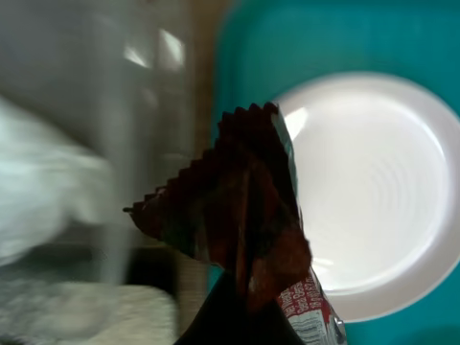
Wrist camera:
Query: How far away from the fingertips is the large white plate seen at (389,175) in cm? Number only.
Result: 18.1
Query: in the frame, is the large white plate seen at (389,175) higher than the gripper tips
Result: yes
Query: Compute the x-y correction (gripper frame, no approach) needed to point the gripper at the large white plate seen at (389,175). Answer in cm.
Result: 11.1 to the right, 3.2 down
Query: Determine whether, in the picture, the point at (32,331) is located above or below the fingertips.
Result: below
